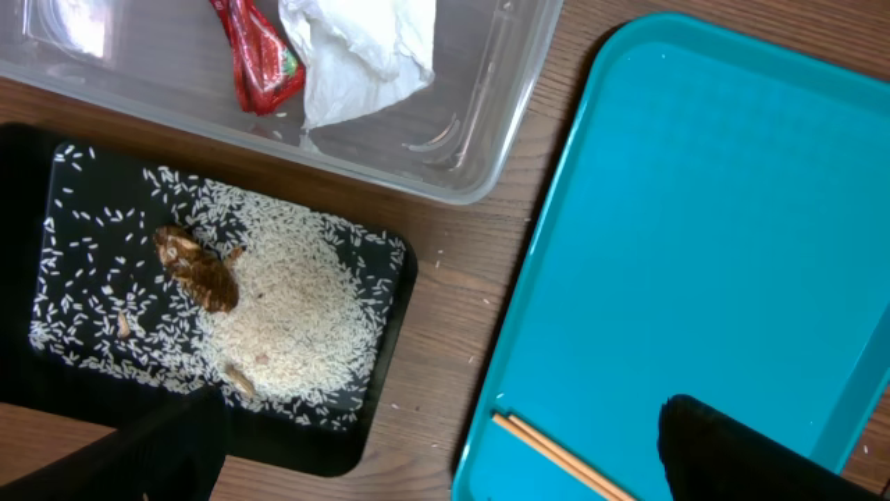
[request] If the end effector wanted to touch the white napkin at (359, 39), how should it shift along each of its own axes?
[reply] Left 5.1 cm, up 6.8 cm, forward 22.0 cm.
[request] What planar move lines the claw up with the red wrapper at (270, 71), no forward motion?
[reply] Left 10.8 cm, up 5.0 cm.
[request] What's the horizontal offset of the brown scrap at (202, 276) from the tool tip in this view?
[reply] Left 16.5 cm.
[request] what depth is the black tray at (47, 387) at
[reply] 32.9 cm.
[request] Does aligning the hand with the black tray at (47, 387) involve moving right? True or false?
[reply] False.
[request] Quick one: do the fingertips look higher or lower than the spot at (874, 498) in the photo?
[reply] Higher.
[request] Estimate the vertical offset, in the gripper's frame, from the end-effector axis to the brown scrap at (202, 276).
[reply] Down 7.6 cm.
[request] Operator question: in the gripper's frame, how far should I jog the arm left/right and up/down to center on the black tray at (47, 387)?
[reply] Left 29.3 cm, down 16.2 cm.
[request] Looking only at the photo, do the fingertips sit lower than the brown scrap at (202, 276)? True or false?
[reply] True.
